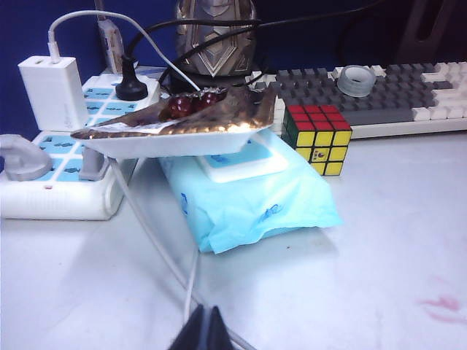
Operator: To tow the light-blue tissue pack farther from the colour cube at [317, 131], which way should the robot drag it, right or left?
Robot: Left
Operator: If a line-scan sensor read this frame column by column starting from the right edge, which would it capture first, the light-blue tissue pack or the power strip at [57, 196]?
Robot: The light-blue tissue pack
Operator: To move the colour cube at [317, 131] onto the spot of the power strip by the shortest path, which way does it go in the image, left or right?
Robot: Left
